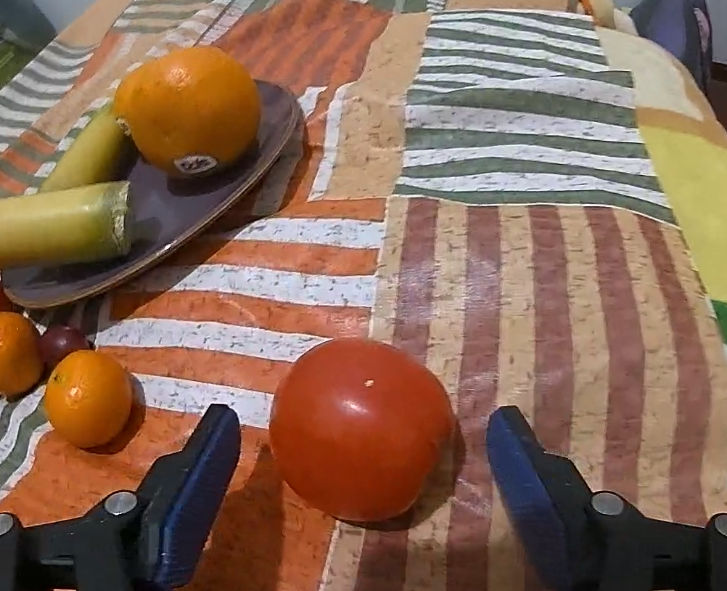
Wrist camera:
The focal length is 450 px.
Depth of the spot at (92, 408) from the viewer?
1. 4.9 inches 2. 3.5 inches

1. 4.9 inches

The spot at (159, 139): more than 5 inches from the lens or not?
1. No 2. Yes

2. Yes

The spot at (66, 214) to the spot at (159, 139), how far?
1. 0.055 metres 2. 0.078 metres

1. 0.055 metres

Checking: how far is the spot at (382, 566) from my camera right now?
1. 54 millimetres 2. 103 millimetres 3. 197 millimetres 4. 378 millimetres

2. 103 millimetres

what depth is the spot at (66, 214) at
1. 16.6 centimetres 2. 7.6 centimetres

1. 16.6 centimetres

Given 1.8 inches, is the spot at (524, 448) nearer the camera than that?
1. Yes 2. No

2. No

